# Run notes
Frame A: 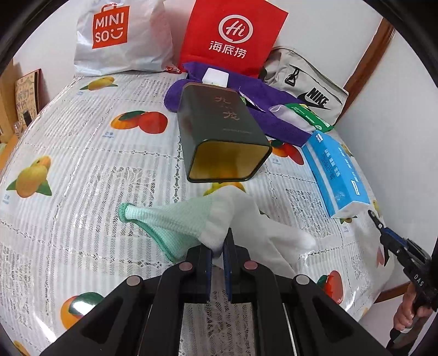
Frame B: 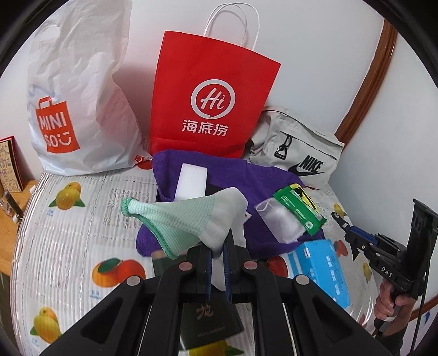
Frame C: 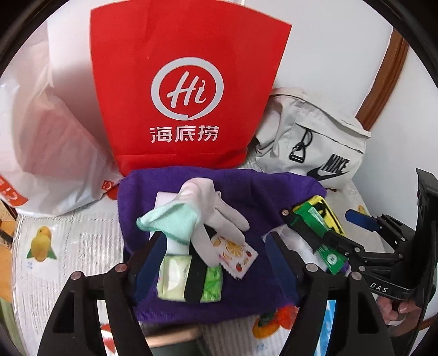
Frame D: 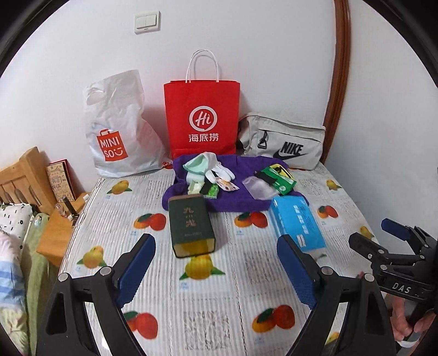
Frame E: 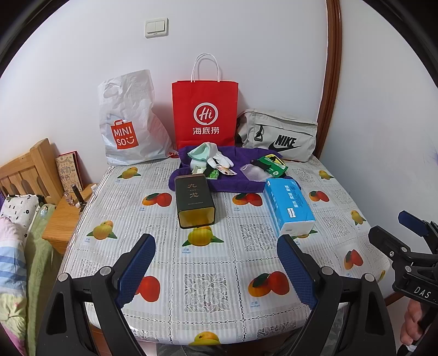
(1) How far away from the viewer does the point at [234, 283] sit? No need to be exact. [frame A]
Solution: 7 centimetres
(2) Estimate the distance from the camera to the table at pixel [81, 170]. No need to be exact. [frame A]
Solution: 14 centimetres
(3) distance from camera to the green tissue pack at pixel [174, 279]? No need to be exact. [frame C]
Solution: 17 centimetres
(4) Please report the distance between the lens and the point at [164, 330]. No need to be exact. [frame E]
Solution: 20 centimetres
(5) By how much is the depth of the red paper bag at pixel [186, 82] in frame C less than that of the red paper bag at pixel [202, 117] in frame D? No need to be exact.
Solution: 32 centimetres
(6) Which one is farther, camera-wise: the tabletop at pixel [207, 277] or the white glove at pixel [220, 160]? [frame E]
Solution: The white glove
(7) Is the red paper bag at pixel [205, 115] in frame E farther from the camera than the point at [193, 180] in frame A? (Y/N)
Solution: Y
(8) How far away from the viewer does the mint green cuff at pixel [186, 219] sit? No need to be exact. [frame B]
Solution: 10 centimetres
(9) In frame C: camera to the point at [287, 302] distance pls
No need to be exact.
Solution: 18 centimetres
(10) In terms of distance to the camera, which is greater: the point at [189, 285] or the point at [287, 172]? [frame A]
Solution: The point at [287, 172]
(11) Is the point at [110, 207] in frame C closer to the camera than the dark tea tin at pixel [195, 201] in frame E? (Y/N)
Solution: Y
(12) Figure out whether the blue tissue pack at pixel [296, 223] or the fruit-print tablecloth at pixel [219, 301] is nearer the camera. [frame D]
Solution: The fruit-print tablecloth
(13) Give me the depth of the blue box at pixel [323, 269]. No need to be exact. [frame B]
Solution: 22 centimetres
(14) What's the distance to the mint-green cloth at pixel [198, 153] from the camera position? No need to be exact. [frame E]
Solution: 53 centimetres
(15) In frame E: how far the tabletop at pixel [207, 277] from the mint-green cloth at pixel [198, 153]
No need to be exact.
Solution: 37 centimetres
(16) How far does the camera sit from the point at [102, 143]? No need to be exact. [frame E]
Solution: 64 centimetres
